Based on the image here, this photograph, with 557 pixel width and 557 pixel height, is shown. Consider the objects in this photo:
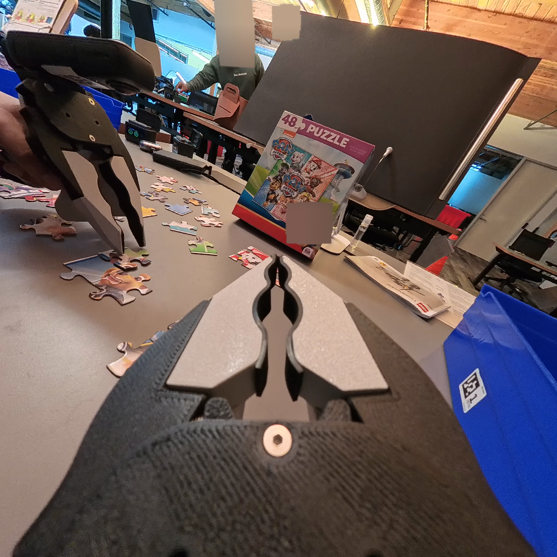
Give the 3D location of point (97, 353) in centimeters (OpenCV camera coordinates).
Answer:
(-12.9, 5.3, 16.9)

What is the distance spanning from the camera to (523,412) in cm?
16.1

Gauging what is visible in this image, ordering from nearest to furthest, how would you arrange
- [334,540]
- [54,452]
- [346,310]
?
[334,540]
[346,310]
[54,452]

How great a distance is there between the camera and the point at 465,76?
0.39m

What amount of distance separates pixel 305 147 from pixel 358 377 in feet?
1.44

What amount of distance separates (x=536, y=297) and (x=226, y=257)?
5645mm

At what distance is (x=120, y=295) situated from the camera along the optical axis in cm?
21.8

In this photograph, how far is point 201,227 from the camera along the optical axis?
39.8 cm

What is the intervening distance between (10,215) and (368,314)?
0.45m

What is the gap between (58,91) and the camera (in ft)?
0.69

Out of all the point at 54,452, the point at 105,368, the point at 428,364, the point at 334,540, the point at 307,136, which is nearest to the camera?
the point at 334,540

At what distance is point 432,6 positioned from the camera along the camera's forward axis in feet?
12.08

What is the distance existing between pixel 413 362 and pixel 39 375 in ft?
0.67

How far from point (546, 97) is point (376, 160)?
21.804ft

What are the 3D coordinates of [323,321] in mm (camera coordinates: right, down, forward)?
(17, 15, 86)

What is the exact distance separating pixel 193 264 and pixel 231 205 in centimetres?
29.2

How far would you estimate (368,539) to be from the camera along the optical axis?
0.126ft

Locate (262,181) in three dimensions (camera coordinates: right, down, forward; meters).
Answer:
(-0.029, -0.184, 0.440)

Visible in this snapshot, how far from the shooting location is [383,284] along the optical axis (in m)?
0.45

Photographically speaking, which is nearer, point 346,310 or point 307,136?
point 346,310

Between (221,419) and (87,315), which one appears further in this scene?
(87,315)

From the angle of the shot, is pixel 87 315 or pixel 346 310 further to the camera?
pixel 87 315

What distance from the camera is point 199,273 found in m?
0.29
